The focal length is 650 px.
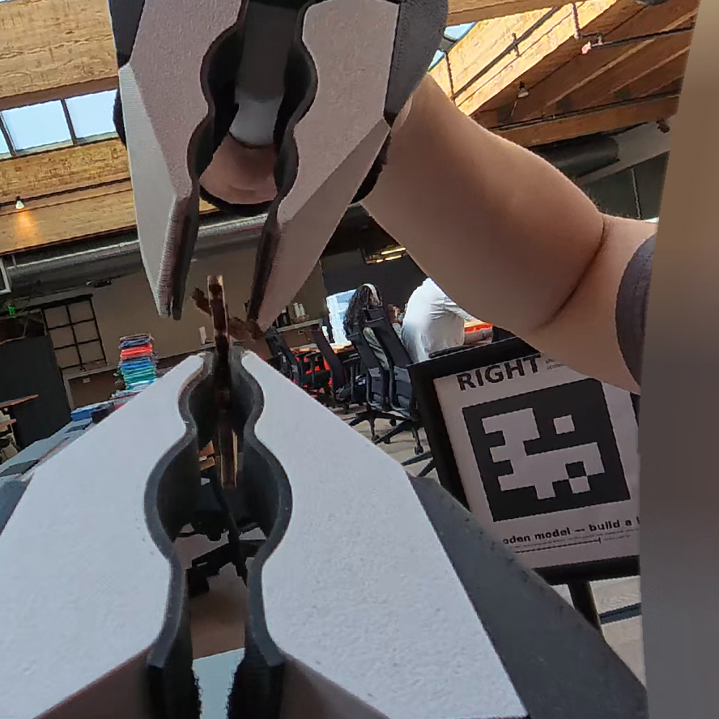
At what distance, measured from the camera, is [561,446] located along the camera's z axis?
0.816 meters

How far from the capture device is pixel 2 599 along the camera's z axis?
0.068 m

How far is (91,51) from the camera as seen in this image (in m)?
4.056

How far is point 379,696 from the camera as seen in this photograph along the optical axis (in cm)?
6.5

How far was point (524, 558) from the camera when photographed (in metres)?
0.844

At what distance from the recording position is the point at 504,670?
7.1 centimetres

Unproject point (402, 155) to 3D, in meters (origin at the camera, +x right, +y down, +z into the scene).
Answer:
(0.015, -0.095, 0.333)

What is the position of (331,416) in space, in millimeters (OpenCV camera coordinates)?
(-6, 10, 110)

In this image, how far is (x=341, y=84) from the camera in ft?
0.569

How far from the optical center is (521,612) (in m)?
0.078

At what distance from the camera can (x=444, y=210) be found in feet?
1.171
